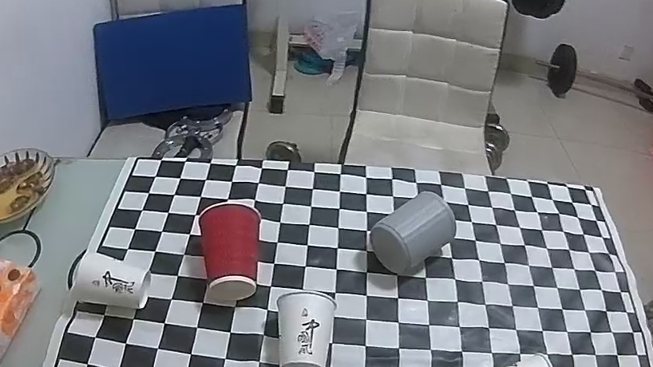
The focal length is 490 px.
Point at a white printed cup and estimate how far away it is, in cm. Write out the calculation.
Position in the image: (305, 315)
Endpoints: (279, 333), (332, 333)
Span in the image = 332 − 279 = 53 px
Actual span ≈ 6.5 cm
Depth = focal length × actual span / span in the image = 490 × 6.5 / 53 = 60.1 cm
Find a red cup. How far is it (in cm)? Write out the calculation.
Position in the image: (229, 225)
Endpoints: (229, 202), (229, 305)
Span in the image = 305 − 202 = 103 px
Actual span ≈ 14.1 cm
Depth = focal length × actual span / span in the image = 490 × 14.1 / 103 = 67.1 cm
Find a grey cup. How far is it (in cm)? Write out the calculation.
Position in the image: (420, 229)
Endpoints: (379, 260), (449, 208)
Span in the image = √((449 − 379)² + (260 − 208)²) = 87 px
Actual span ≈ 12.6 cm
Depth = focal length × actual span / span in the image = 490 × 12.6 / 87 = 71.0 cm
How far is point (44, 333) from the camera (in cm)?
63.9
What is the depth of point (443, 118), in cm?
141.5
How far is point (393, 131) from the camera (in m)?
1.407
